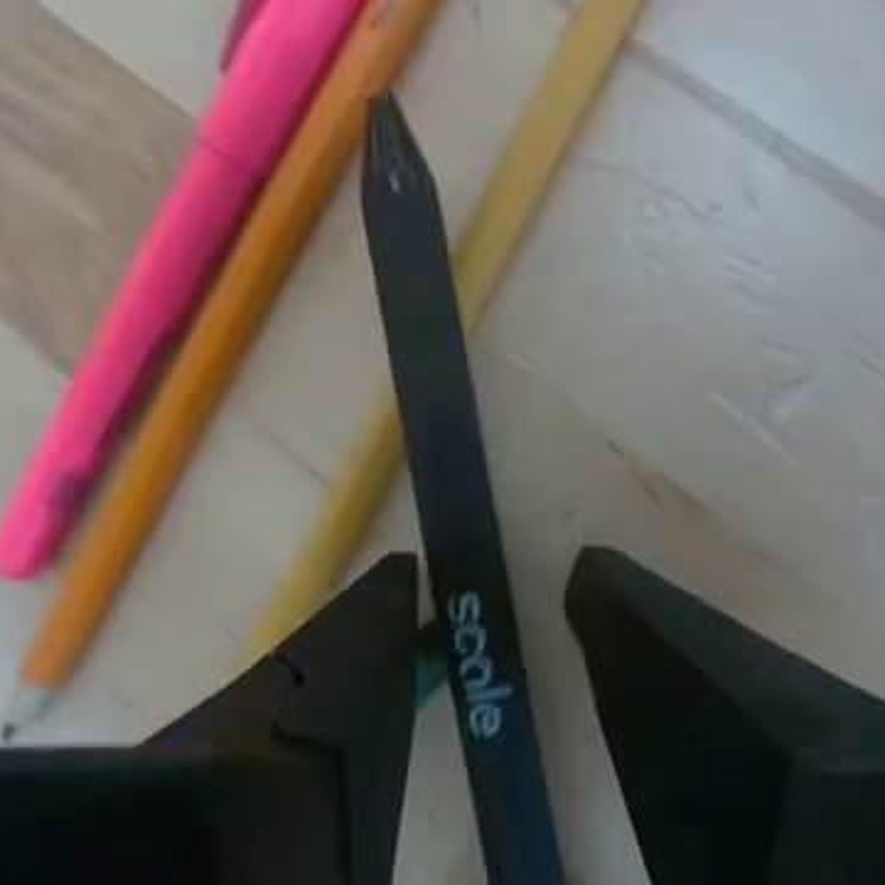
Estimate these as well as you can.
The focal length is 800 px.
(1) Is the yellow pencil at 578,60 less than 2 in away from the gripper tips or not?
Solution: No.
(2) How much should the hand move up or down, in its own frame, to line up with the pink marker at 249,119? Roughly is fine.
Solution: 6 cm up.
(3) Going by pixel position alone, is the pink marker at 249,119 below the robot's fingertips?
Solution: No.
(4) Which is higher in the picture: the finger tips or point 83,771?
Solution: The finger tips.
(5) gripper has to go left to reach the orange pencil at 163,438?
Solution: Yes.
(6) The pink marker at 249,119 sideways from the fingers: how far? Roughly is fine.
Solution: 3 cm to the left.
